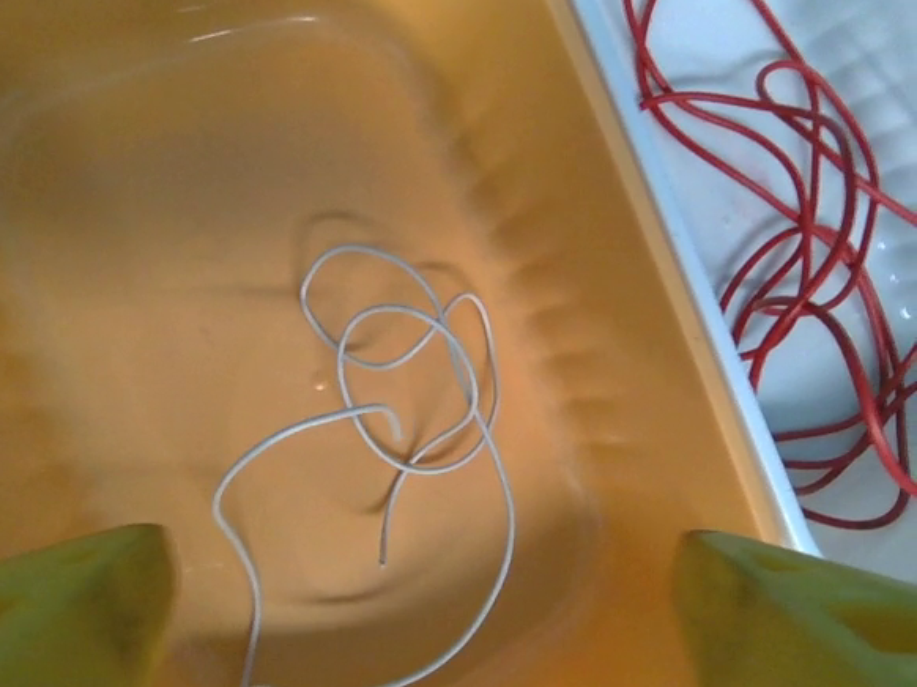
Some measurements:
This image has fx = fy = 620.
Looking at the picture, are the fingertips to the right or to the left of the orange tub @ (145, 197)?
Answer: right
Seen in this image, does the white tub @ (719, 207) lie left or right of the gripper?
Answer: right
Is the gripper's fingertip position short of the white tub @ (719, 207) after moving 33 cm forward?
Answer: No.
